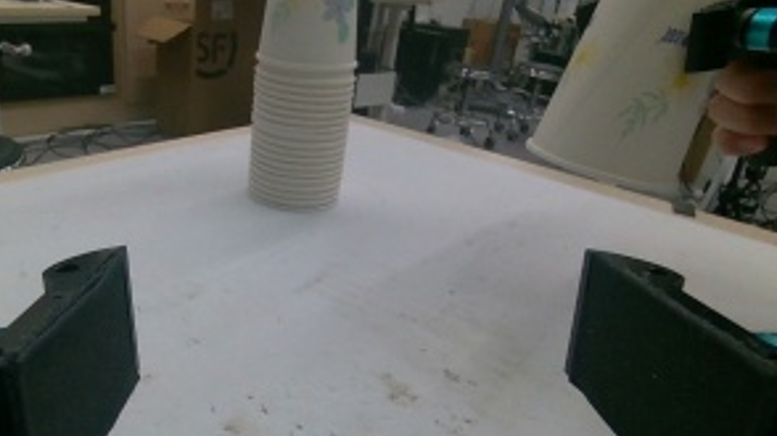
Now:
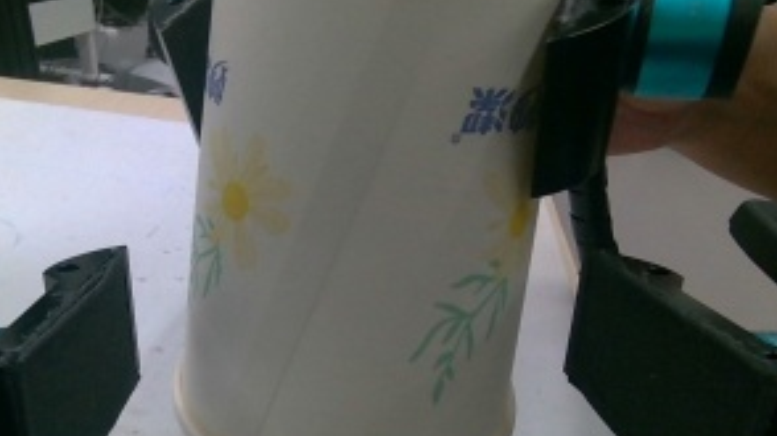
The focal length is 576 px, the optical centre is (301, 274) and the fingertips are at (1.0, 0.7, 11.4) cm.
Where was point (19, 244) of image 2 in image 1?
[386, 205]
